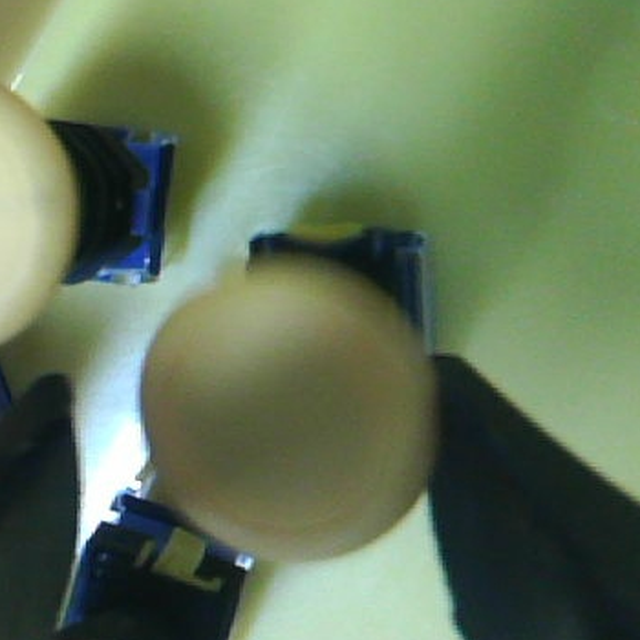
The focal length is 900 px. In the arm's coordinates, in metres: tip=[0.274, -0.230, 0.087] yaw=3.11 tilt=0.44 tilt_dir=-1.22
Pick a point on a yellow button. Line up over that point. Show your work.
Yellow button: at (286, 408)
Spot straight below the gripper: (262, 438)
Gap right in the picture ≈ 0.004 m
Gap up in the picture ≈ 0.005 m
Picture right, in the arm's axes = (cos(yaw), sin(yaw)) = (cos(3.11), sin(3.11)) = (-1.000, 0.032)
Picture up, in the arm's axes = (-sin(yaw), cos(yaw)) = (-0.032, -1.000)
Move = gap right × picture right + gap up × picture up = 0.004 × (-1.000, 0.032) + 0.005 × (-0.032, -1.000) = (-0.004, -0.005) m
Target = tip + move = (0.274, -0.230) + (-0.004, -0.005) = (0.270, -0.235) m
Distance to move = √((-0.004)² + (-0.005)²) = 0.006 m
Already lined up (within 0.02 m)? 0.006 < 0.02, so yes
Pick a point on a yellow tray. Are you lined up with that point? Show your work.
Yellow tray: at (576, 11)
Spot straight below the gripper: (262, 438)
Gap right in the picture ≈ 0.052 m
Gap up in the picture ≈ 0.069 m
Picture right, in the arm's axes = (cos(yaw), sin(yaw)) = (cos(3.11), sin(3.11)) = (-1.000, 0.032)
Picture up, in the arm's axes = (-sin(yaw), cos(yaw)) = (-0.032, -1.000)
Move = gap right × picture right + gap up × picture up = 0.052 × (-1.000, 0.032) + 0.069 × (-0.032, -1.000) = (-0.054, -0.067) m
Target = tip + move = (0.274, -0.230) + (-0.054, -0.067) = (0.220, -0.297) m
Distance to move = √((-0.054)² + (-0.067)²) = 0.086 m
Lined up (within 0.02 m)? 0.086 ≥ 0.02, so no
